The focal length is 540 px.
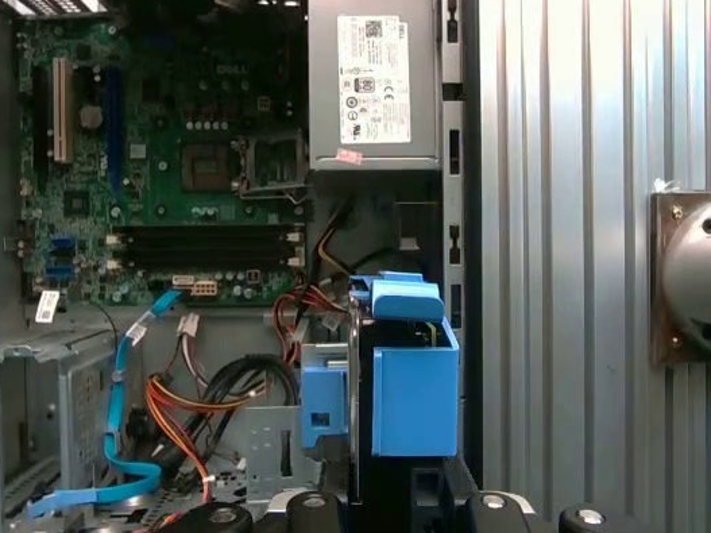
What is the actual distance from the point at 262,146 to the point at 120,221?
0.138 meters

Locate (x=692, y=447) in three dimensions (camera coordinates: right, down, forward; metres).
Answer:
(0.322, 0.173, 0.504)

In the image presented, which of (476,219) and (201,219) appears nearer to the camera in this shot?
(476,219)

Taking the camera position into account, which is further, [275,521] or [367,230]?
[367,230]

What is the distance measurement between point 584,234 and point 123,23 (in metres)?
0.445

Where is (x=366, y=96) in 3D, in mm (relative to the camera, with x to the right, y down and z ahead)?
(7, -103, 322)

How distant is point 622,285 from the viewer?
0.495 metres

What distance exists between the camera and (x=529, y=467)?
49.8 centimetres

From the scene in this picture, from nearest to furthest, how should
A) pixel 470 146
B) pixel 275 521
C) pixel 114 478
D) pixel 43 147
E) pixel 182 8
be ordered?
pixel 275 521 → pixel 470 146 → pixel 182 8 → pixel 114 478 → pixel 43 147

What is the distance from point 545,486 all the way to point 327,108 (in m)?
0.401

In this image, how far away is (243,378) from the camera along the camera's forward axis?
0.438 m

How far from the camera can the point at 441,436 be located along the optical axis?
0.120 m

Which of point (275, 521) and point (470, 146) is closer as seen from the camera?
point (275, 521)

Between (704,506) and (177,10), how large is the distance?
0.633 meters

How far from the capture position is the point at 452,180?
317mm

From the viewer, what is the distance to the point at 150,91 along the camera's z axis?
45.4 cm

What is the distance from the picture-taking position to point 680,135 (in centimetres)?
49.4

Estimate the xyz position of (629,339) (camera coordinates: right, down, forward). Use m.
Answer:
(0.258, 0.068, 0.497)

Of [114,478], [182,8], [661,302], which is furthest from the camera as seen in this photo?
[661,302]

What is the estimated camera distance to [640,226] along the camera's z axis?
0.494 meters

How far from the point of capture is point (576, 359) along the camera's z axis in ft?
1.627

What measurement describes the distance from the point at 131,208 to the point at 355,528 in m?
0.399

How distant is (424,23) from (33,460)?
48.2cm
